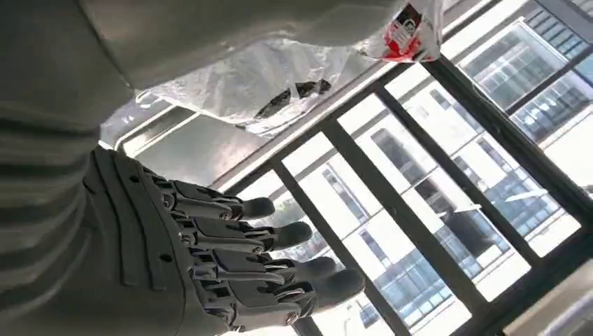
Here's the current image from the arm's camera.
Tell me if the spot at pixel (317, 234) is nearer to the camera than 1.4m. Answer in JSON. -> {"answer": false}
